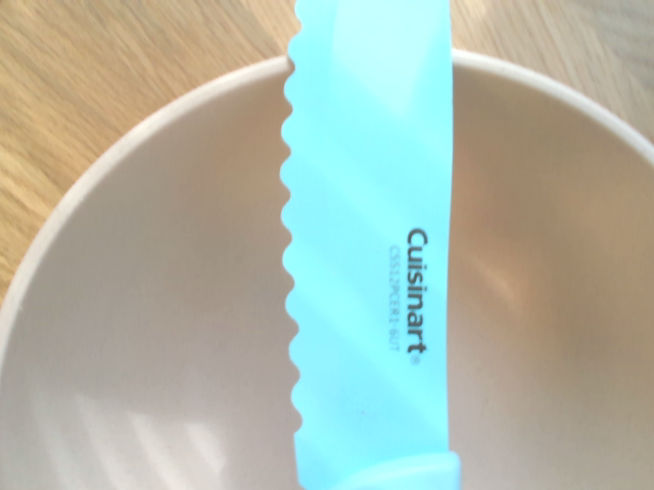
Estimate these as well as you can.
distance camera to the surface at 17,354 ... 0.146 meters
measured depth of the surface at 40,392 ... 0.156 meters
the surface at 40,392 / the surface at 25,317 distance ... 0.022 meters
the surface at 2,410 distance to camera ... 0.143 meters
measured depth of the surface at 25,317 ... 0.146 meters
